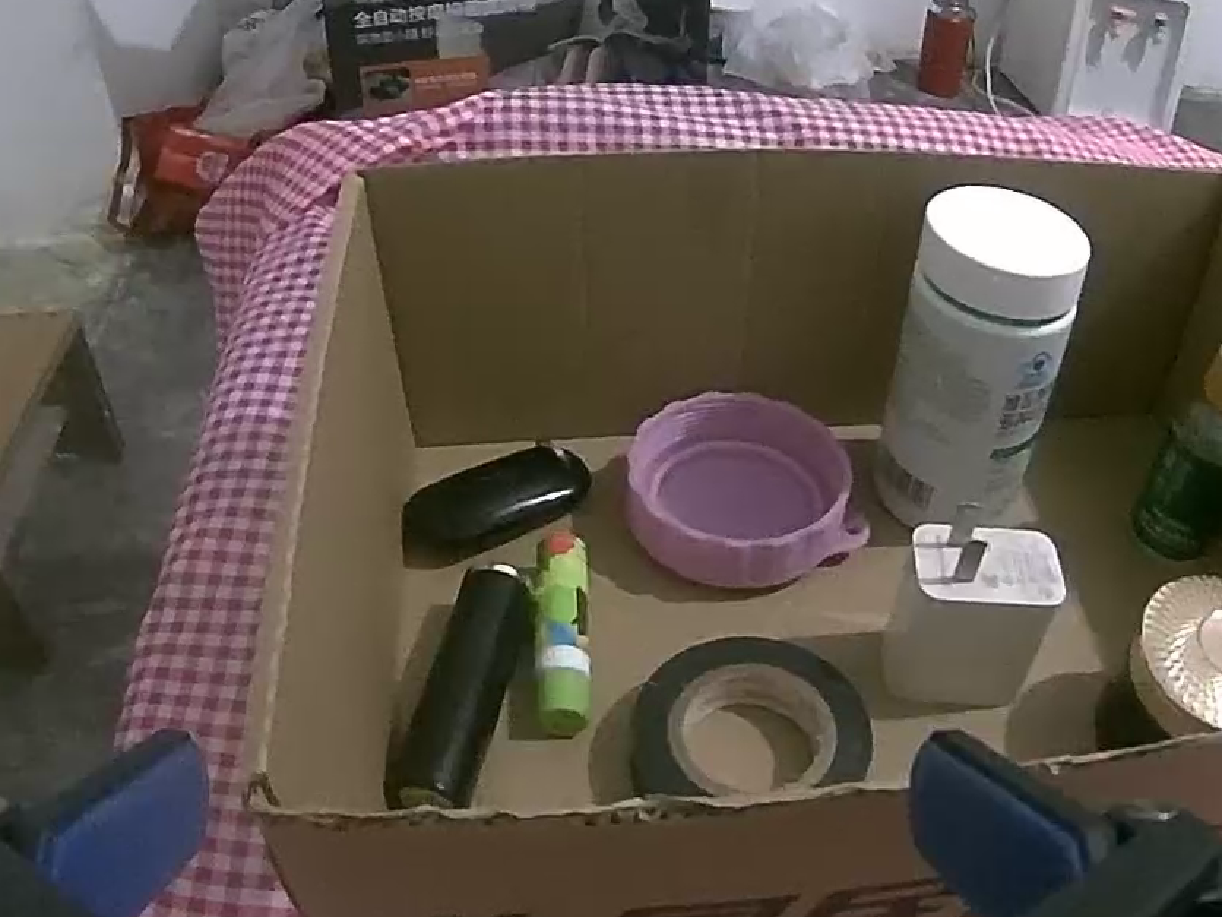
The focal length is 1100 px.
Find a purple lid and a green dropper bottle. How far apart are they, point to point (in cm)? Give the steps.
Purple lid: pixel (731, 492), depth ≈ 35.3 cm
Green dropper bottle: pixel (1206, 448), depth ≈ 30.5 cm
Gap across the image ≈ 15.0 cm
Depth gap = 35.3 - 30.5 = 4.8 cm
Straight-line distance = √(gap across the image² + depth gap²) = √(15.0² + 4.8²) = 15.7 cm
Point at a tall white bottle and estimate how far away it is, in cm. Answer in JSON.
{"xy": [987, 353], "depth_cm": 29.4}
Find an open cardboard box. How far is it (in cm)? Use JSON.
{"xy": [331, 397], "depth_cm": 24.7}
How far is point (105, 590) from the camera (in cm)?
95.3
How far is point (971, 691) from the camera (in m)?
0.294
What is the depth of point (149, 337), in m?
1.226
